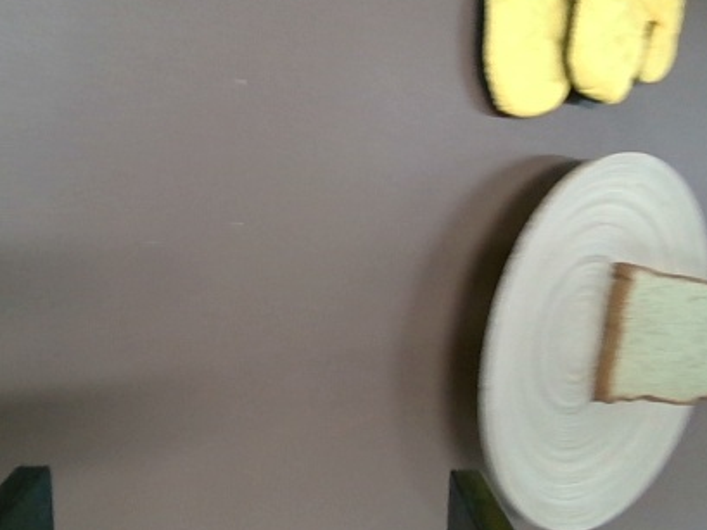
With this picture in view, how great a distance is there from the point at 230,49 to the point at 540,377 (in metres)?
0.334

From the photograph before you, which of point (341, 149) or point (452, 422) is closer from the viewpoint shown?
point (341, 149)

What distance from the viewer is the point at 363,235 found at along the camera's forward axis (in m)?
0.413

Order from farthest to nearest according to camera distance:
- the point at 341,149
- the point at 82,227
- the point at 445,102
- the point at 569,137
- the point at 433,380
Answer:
1. the point at 569,137
2. the point at 433,380
3. the point at 445,102
4. the point at 341,149
5. the point at 82,227

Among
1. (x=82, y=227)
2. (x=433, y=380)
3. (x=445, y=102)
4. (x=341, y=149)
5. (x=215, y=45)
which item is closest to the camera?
(x=82, y=227)

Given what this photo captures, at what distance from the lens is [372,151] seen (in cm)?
40.7

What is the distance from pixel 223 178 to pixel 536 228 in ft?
0.764

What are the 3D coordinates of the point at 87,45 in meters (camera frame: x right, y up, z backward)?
(-0.122, 0.101, -0.293)

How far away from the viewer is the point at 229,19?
0.335 metres

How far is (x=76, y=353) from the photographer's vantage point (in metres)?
0.314

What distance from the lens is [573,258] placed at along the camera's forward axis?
52.3cm

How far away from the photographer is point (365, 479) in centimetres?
44.7

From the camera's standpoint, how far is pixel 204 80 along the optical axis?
332mm

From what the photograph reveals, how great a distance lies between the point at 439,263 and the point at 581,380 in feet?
0.618

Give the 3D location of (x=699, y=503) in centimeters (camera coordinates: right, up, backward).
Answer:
(36.9, -25.5, -76.4)

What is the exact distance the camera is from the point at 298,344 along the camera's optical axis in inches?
15.59

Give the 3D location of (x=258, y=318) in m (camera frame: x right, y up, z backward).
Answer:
(-0.054, -0.030, -0.376)

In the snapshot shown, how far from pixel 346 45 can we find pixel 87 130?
160mm

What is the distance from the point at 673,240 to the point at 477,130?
24.7 cm

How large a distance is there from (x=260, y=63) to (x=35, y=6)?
0.116 m

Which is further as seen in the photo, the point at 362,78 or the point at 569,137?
the point at 569,137

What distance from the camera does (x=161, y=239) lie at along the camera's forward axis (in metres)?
0.332

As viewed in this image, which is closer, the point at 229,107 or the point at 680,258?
the point at 229,107
